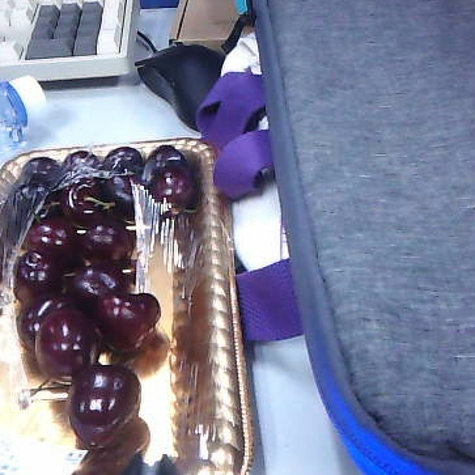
Q1. Please determine whether the purple strap seen at <263, 301> exceeds 80 mm in straight-line distance from the gripper's fingertips.
A1. yep

Q2. Assuming the gripper does not move, does the grey padded case seen at <440, 191> need to slide leftward to line up with it?
A2. yep

Q3. The purple strap seen at <263, 301> is the goal: which vertical direction on screen gets the grey padded case seen at <440, 191> there?
A3. down

